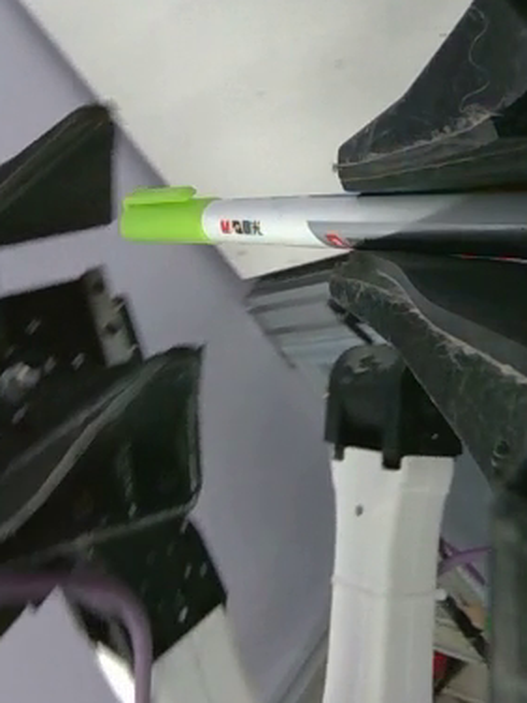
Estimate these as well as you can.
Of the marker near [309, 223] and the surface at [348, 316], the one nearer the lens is the marker near [309, 223].
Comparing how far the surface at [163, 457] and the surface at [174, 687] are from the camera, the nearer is the surface at [163, 457].
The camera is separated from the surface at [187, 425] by 271 millimeters.
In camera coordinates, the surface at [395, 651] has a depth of 523 millimeters.
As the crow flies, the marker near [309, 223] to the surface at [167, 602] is 291 millimeters.
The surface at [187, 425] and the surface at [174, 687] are 198 millimeters apart.
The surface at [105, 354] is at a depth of 326 millimeters.
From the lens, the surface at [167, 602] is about 403 millimeters away.
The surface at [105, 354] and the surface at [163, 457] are 61 millimeters apart.
